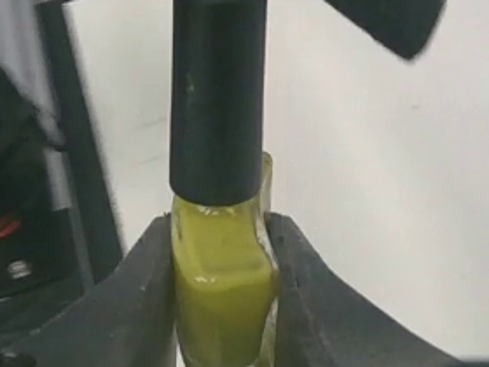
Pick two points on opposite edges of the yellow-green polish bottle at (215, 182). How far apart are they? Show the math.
Physical size ≈ 1.8 cm
Edges: (171, 184), (269, 180)
Size in pixels = sqrt((269 - 171)^2 + (184 - 180)^2) = 98 px
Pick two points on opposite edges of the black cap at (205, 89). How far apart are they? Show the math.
Physical size ≈ 1.4 cm
Edges: (173, 89), (262, 91)
Size in pixels = sqrt((262 - 173)^2 + (91 - 89)^2) = 89 px
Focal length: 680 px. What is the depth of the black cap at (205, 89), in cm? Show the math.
Distance from the camera = focal length * physical size / size in pixels = 680 * 1.4 / 89 = 10.7 cm
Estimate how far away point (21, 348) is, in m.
0.081
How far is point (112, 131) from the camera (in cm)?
63.0
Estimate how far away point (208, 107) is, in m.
0.109
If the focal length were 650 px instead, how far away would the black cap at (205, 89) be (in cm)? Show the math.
Distance from the camera = focal length * physical size / size in pixels = 650 * 1.4 / 89 = 10.2 cm
